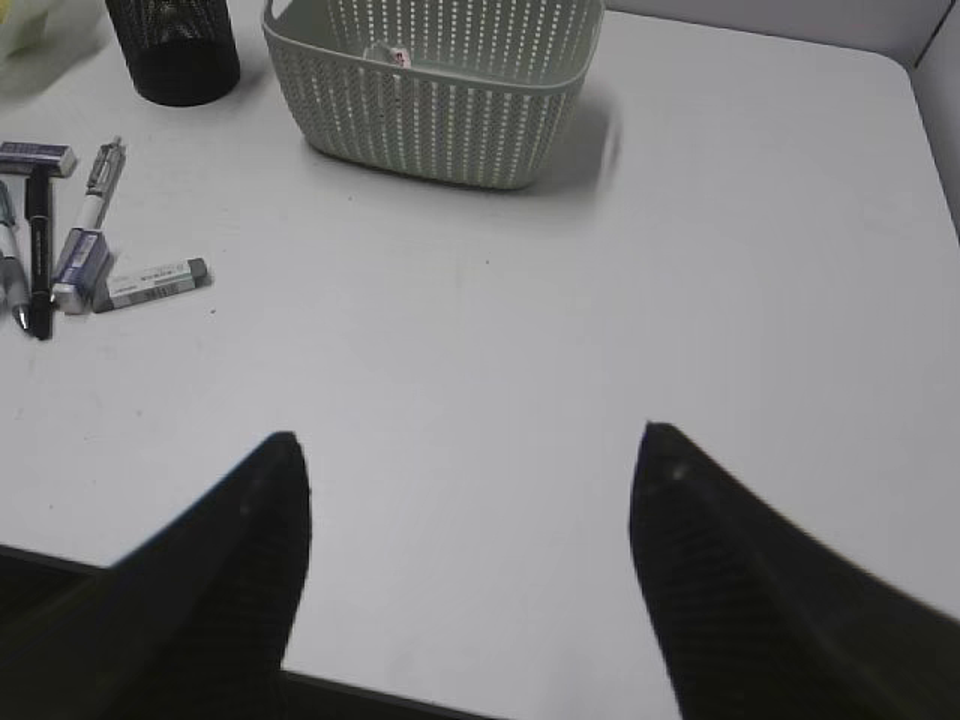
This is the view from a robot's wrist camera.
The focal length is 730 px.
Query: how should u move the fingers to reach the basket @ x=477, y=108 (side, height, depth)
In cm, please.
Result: Right: 0.8 centimetres, up: 1.2 centimetres and forward: 36.0 centimetres
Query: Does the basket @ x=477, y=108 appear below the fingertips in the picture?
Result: No
